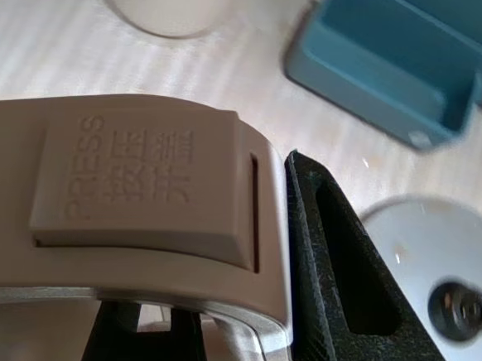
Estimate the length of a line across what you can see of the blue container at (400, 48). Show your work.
Physical size: about 7.3 cm
Endpoints: (361, 117), (422, 11)
Size in pixels = sqrt((422 - 361)^2 + (117 - 11)^2) = 122 px
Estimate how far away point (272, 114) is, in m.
0.341
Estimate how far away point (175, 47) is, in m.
0.340
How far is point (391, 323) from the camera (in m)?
0.082
